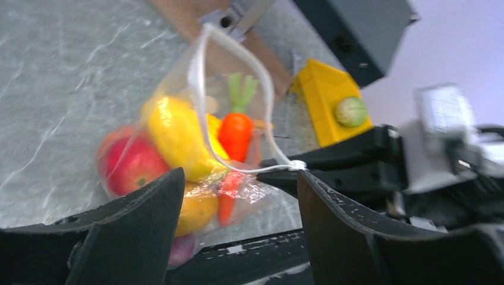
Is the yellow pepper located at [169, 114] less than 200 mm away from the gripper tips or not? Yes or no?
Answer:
Yes.
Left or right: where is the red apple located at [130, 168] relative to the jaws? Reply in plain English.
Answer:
left
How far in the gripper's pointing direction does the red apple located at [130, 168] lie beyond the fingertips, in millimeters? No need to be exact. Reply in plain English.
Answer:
Around 69 mm forward.
